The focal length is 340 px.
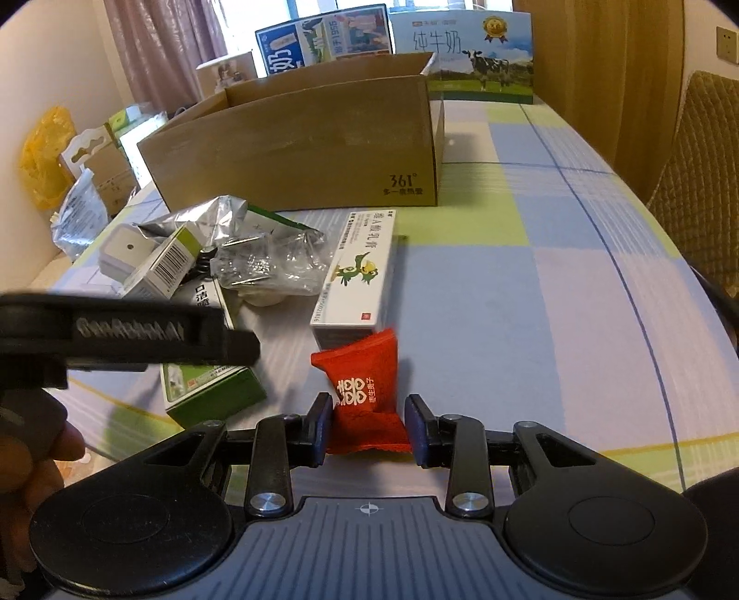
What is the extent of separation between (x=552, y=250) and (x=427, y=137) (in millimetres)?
137

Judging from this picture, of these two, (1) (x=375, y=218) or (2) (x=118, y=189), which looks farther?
(2) (x=118, y=189)

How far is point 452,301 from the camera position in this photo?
224 mm

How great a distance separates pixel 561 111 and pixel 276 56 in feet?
2.18

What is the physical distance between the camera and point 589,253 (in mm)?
236

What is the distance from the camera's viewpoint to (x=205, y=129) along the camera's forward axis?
278 mm

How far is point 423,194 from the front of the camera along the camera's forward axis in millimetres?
301

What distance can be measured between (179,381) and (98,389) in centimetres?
13.5

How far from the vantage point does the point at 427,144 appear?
26.2 centimetres

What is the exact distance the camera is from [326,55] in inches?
21.54

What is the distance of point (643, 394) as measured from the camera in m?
0.15

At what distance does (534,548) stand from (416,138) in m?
0.29

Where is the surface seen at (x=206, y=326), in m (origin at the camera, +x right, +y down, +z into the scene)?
(-0.063, 0.003, 0.123)

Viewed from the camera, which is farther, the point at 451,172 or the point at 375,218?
the point at 451,172

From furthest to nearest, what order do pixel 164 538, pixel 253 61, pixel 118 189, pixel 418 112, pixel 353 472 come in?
pixel 118 189
pixel 253 61
pixel 418 112
pixel 353 472
pixel 164 538

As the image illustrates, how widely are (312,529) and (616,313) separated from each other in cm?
23.2

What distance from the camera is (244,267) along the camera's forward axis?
0.663ft

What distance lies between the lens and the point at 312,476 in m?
0.16

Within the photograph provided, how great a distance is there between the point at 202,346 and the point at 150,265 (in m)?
0.12

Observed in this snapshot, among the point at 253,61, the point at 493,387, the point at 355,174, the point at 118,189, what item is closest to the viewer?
the point at 493,387

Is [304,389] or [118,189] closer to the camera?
[304,389]

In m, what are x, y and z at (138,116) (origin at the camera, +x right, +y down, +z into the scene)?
(-1.010, -0.882, 1.070)

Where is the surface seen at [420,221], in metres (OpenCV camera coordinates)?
(0.045, -0.085, 0.295)
